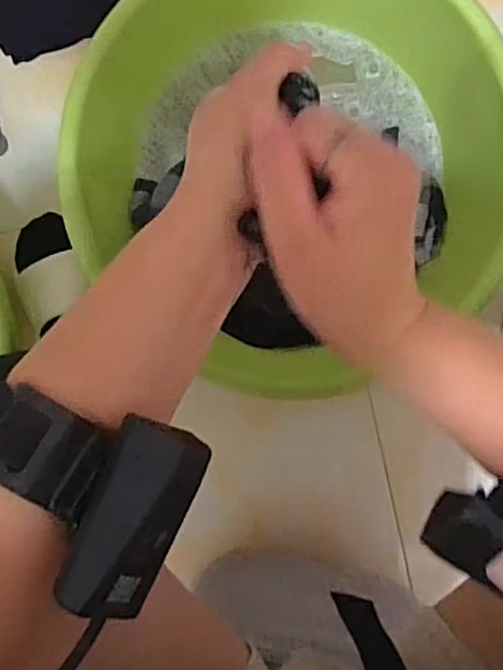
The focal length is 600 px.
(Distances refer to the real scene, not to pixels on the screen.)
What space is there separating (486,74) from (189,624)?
1.751ft

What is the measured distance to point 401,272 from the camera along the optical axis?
262 millimetres

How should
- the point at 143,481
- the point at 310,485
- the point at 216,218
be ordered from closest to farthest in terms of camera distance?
the point at 143,481 < the point at 216,218 < the point at 310,485

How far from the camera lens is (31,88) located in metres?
0.714

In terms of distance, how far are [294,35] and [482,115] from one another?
240 millimetres

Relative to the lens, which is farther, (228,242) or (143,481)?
(228,242)

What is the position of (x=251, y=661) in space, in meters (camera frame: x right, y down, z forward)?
(0.000, 0.241, 0.486)

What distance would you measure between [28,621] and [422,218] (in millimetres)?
601

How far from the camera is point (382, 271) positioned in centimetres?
25.3

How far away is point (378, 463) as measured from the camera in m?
0.794

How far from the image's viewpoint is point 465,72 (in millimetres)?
579

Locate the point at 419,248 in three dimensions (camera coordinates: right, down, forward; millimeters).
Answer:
(196, -104, 693)

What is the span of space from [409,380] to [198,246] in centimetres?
10.8

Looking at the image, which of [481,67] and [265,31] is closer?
[481,67]

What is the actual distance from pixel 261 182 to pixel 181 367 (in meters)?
0.090

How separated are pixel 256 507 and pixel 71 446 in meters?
0.612

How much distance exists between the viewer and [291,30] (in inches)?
26.32

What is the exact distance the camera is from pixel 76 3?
0.682 meters

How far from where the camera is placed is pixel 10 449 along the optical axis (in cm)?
23.4

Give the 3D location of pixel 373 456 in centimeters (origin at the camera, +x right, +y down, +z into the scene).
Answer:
(15.6, 15.0, 79.7)

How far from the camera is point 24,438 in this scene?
0.774ft

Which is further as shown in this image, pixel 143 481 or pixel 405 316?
pixel 405 316

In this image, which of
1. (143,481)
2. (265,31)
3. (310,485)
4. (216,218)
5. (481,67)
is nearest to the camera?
(143,481)
